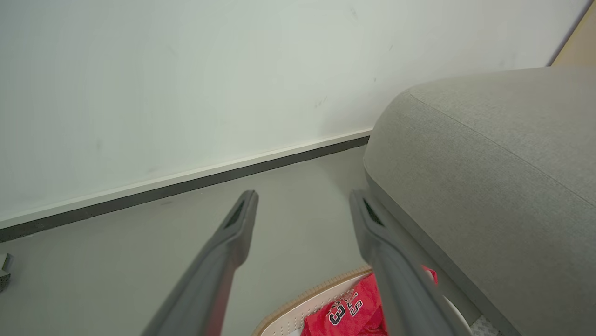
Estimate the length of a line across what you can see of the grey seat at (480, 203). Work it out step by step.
True span ≈ 48.0 cm
Opposite edges: (480, 75), (480, 309)
Apparent span = 309 - 75 = 234 px
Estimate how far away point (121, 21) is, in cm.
37.3
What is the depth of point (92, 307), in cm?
42.8
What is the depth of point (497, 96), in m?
0.41
